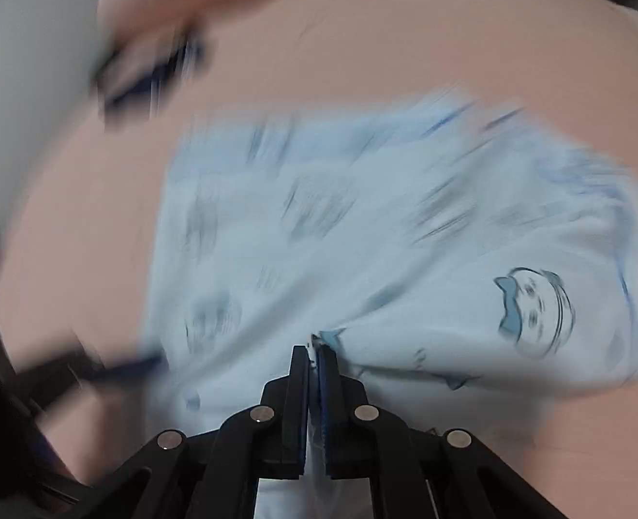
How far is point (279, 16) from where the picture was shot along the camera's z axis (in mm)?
382

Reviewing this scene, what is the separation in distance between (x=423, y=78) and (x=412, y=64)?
28 mm

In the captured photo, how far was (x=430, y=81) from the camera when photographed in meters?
0.227

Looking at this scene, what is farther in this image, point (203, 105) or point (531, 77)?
point (203, 105)

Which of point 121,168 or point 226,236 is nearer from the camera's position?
point 226,236

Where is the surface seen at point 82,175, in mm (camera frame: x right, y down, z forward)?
(-365, -135, 347)

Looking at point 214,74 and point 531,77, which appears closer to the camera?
point 531,77

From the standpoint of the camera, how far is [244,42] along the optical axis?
363mm

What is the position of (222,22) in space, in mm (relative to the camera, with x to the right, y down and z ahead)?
(-196, -496, 456)

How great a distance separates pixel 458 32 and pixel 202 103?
12.74 inches

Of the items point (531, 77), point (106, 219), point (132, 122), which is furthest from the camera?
point (132, 122)

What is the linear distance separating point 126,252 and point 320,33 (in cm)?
35.1

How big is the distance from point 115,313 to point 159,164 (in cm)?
16.3

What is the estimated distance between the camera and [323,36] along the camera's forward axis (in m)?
0.307

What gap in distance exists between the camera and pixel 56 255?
0.943 ft

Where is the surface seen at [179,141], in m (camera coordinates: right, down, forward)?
(-0.150, -0.129, 0.283)

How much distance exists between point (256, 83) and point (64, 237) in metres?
0.320

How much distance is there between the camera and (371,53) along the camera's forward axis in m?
0.266

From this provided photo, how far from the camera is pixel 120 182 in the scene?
0.294m

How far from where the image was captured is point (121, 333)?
20.1 cm

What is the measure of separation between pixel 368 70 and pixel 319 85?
5.2 centimetres

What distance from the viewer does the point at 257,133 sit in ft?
0.811

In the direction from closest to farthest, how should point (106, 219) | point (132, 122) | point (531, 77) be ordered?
point (531, 77), point (106, 219), point (132, 122)
